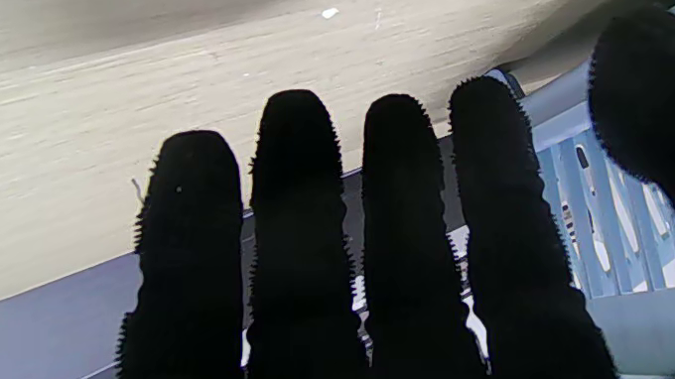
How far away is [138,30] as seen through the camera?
15.5cm

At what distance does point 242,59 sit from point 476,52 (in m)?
0.159

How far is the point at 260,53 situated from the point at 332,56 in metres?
0.040

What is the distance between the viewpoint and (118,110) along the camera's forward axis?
0.202 metres

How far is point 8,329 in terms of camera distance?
54.4 cm

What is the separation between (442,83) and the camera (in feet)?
1.128

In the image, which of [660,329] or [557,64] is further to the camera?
[557,64]

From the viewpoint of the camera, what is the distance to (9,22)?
0.434ft

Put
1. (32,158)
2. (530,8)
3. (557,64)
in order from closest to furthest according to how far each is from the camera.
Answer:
(32,158) → (530,8) → (557,64)

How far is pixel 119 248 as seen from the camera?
46.1 centimetres

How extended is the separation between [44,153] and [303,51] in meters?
0.105

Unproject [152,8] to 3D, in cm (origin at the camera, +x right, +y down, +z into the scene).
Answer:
(-4.9, -4.9, 14.7)

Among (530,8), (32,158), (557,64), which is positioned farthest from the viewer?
(557,64)

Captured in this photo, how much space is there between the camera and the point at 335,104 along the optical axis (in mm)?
297

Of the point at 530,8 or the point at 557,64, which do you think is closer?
the point at 530,8

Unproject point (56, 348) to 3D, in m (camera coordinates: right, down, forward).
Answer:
(-0.261, 0.147, 0.554)

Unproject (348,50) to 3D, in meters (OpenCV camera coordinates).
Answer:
(0.005, -0.059, 0.226)

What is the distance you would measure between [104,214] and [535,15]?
0.901 feet

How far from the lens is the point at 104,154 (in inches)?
9.46

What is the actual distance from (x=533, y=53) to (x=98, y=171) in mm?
273

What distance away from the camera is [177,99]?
0.214 m

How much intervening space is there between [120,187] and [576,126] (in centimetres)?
23.8

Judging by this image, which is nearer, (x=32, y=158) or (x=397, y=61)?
(x=32, y=158)
